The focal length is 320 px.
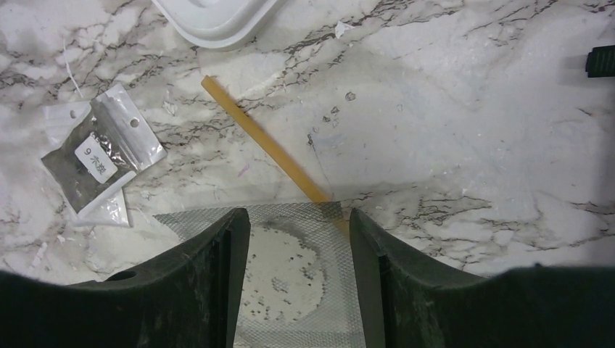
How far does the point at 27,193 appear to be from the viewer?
10.20 inches

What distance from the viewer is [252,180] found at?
0.21 meters

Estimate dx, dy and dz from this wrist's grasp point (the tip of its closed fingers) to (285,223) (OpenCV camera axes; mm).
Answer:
(-11, 13, 61)

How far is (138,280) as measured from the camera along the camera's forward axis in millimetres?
68

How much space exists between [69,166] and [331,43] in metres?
0.20

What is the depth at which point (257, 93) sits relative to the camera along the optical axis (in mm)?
194

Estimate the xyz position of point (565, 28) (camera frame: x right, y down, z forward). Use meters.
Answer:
(0.125, -0.072, 0.152)

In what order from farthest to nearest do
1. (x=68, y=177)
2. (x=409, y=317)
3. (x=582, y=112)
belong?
1. (x=68, y=177)
2. (x=582, y=112)
3. (x=409, y=317)

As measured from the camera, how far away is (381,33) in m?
0.17

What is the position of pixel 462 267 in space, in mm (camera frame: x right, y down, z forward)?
(93, 56, 190)

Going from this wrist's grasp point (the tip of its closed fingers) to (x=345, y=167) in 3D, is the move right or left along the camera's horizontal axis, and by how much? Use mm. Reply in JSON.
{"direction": "right", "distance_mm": 27}

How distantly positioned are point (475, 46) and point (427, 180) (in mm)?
75

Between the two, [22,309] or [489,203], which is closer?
[22,309]

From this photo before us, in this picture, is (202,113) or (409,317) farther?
(202,113)

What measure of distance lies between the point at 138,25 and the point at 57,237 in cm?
19.1

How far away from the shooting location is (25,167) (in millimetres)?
253

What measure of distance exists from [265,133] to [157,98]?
80 millimetres

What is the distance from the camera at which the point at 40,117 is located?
0.24 m

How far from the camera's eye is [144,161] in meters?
0.22

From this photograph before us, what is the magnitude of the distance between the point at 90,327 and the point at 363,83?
0.17 metres

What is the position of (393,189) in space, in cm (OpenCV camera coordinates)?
(5.1, 0.8, 18.9)

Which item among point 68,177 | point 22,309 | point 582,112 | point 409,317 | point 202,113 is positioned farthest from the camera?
point 68,177

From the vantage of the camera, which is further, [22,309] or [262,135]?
[262,135]

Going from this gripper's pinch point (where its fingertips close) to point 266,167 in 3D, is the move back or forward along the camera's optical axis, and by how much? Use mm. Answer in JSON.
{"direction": "forward", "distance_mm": 55}

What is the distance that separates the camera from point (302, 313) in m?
0.22

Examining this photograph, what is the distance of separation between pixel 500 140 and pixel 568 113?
3.3cm

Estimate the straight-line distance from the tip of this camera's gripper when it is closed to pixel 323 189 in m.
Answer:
0.05
